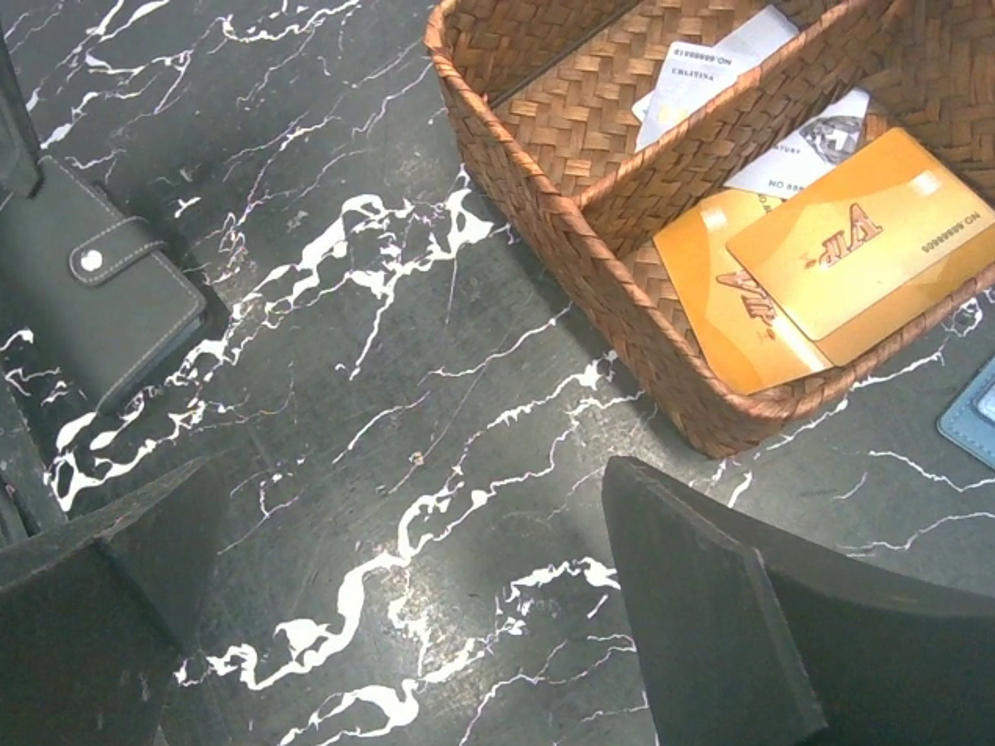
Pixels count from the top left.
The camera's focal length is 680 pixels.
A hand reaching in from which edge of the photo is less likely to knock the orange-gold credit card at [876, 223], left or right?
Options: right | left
left
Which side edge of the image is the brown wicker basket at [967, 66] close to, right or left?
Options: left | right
right
